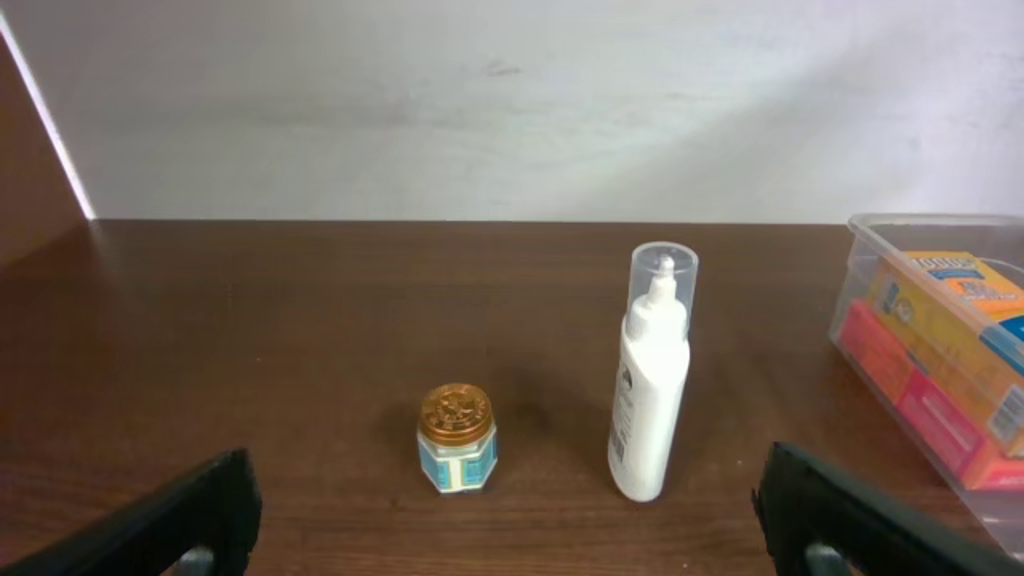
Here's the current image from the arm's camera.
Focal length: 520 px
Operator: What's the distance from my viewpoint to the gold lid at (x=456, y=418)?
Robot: About 27 cm.
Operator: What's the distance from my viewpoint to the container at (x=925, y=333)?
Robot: About 31 cm.
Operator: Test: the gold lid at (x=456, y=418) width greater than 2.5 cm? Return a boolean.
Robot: True
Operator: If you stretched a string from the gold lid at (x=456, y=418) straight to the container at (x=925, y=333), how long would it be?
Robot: About 29 cm.
